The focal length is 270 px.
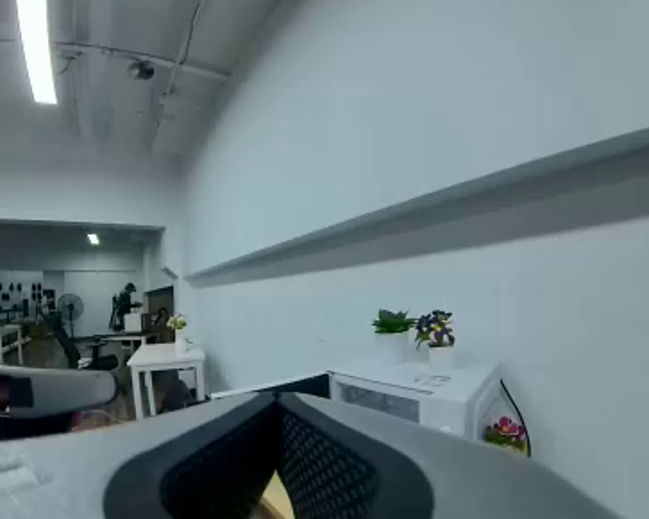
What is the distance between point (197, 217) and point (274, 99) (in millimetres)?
1531

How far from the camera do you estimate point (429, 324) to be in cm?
71.5

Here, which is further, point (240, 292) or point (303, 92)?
point (240, 292)

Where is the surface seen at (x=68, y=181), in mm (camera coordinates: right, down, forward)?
(-2883, -929, 2215)

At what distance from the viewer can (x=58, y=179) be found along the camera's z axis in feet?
6.990

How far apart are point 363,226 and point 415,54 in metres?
0.649

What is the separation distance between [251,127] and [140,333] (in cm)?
311.7

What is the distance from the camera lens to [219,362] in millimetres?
2386

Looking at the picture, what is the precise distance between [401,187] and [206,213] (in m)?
1.916

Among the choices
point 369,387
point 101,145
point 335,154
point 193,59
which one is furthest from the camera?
point 101,145

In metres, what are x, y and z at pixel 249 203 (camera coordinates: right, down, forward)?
(-0.455, -0.349, 1.592)

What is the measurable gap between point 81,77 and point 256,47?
1669mm

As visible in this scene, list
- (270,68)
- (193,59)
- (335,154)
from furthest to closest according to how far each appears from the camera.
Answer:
(193,59)
(270,68)
(335,154)

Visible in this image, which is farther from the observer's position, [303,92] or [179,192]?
[179,192]

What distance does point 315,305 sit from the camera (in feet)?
4.492

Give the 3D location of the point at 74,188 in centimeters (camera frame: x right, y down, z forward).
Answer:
(-281.8, -84.2, 225.4)

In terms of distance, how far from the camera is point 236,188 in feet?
5.672

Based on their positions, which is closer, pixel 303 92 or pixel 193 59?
pixel 303 92

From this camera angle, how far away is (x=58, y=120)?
6.521 feet

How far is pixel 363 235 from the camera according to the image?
3.745 feet

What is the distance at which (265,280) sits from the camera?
1.732 metres

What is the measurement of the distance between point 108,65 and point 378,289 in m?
2.689

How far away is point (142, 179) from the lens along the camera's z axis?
109.50 inches
